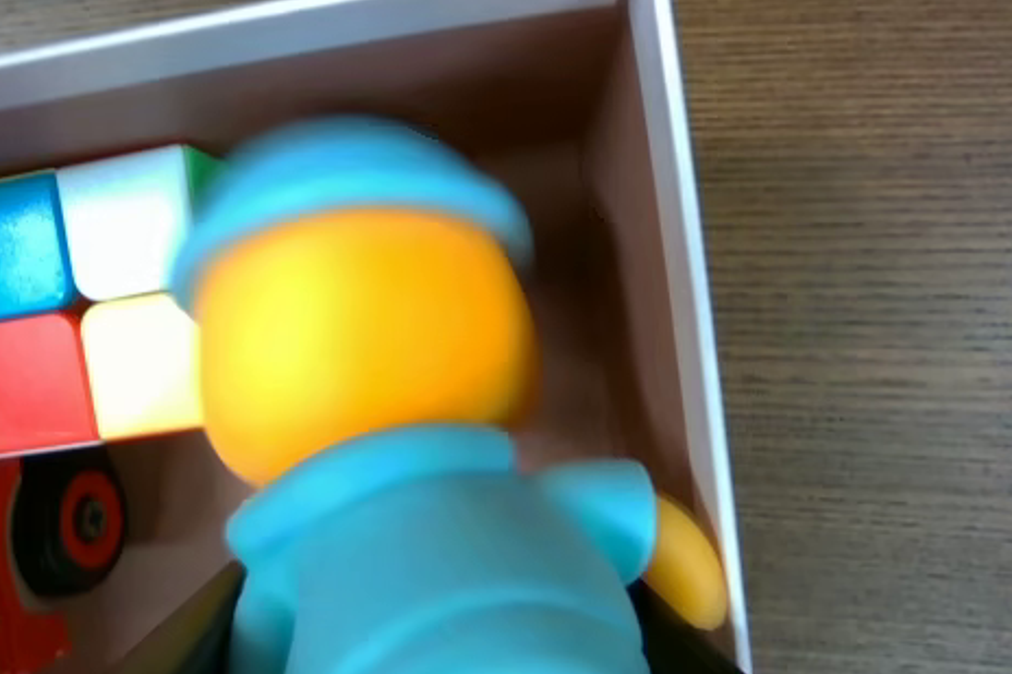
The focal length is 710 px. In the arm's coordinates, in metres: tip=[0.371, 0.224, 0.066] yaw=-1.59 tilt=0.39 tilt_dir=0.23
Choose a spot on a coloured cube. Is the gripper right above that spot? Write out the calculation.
Coloured cube: pixel (125, 193)
Spot straight below the gripper: (464, 465)
Error right in the picture: about -0.055 m
Error up in the picture: about 0.058 m
Picture right, in the arm's axes = (cos(yaw), sin(yaw)) = (cos(-1.59), sin(-1.59)) = (-0.019, -1.000)
Picture up, in the arm's axes = (-sin(yaw), cos(yaw)) = (1.000, -0.019)
Move = error right * picture right + error up * picture up = -0.055 * (-0.019, -1.000) + 0.058 * (1.000, -0.019) = (0.059, 0.054) m
Target = tip + move = (0.371, 0.224) + (0.059, 0.054) = (0.430, 0.278) m
Length of the move = sqrt(0.059^2 + 0.054^2) = 0.080 m
Lined up (within 0.02 m)? 0.080 >= 0.02, so no
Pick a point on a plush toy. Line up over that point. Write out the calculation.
Plush toy: pixel (435, 607)
Spot straight below the gripper: (464, 465)
Error right in the picture: about 0.004 m
Error up in the picture: about 0.012 m (measured in the arm's xy plane; from this camera angle, the point appears below the landing spot)
Picture right, in the arm's axes = (cos(yaw), sin(yaw)) = (cos(-1.59), sin(-1.59)) = (-0.019, -1.000)
Picture up, in the arm's axes = (-sin(yaw), cos(yaw)) = (1.000, -0.019)
Move = error right * picture right + error up * picture up = 0.004 * (-0.019, -1.000) + 0.012 * (1.000, -0.019) = (0.012, -0.004) m
Target = tip + move = (0.371, 0.224) + (0.012, -0.004) = (0.383, 0.220) m
Length of the move = sqrt(0.012^2 + (-0.004)^2) = 0.013 m
Lined up before moving (within 0.02 m)? 0.013 < 0.02, so yes
